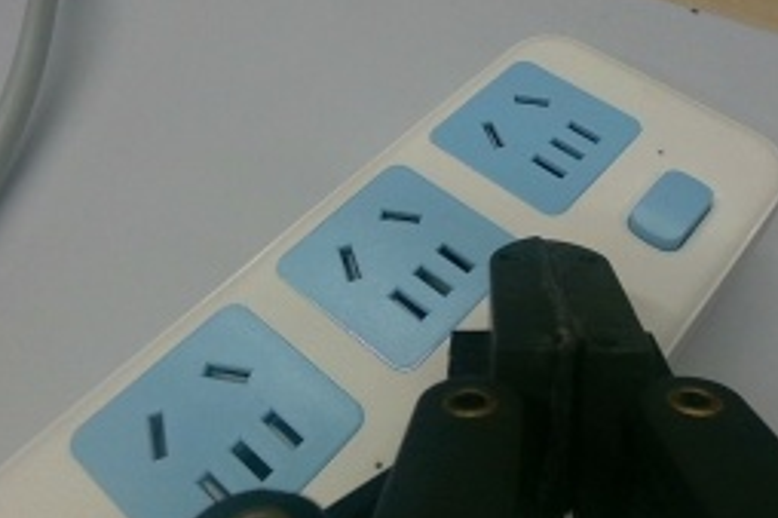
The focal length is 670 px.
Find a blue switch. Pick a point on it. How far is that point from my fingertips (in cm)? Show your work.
Where the fingertips would meet: at (538, 298), depth ~ 11.2 cm
Blue switch: at (669, 209), depth ~ 12.9 cm
Forward = object depth - fingertip depth = 12.9 - 11.2 = 1.7 cm
Right of the fingertips ~ 2.7 cm
Down from the fingertips ~ -1.6 cm
Total distance = sqrt(forward**2 + right**2 + down**2) = sqrt(1.7**2 + 2.7**2 + (-1.6)**2) = 3.6 cm
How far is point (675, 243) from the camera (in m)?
0.13
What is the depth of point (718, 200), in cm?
13.4
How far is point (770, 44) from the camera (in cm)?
20.6
